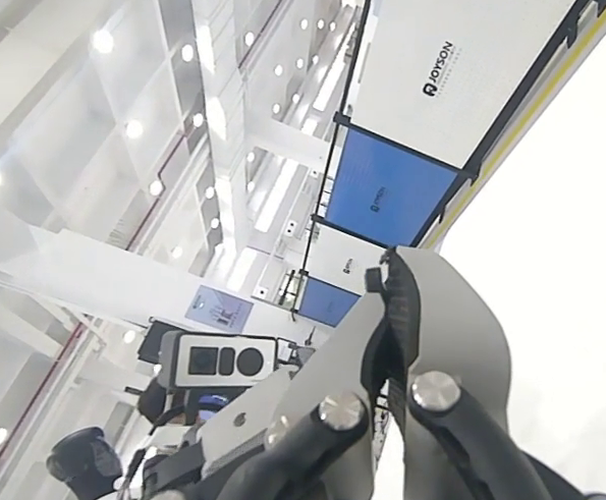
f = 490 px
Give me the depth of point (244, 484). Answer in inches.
about 2.9in
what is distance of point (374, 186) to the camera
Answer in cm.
about 360.5cm
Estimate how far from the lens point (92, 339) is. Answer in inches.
about 233.1in
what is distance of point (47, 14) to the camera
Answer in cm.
about 443.1cm
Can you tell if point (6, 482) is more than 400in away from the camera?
no
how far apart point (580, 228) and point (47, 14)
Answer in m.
about 5.039m
